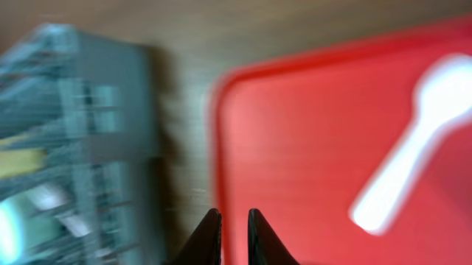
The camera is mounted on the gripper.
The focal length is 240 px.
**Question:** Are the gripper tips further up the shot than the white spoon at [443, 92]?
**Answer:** No.

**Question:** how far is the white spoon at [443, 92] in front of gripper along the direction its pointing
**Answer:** About 11.9 centimetres, forward only.

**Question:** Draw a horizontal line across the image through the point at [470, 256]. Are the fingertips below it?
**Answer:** No.

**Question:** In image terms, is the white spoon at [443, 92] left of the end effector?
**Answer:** No.

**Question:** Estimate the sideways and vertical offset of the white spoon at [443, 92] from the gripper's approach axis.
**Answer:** Go 17.0 centimetres to the right and 2.0 centimetres up.

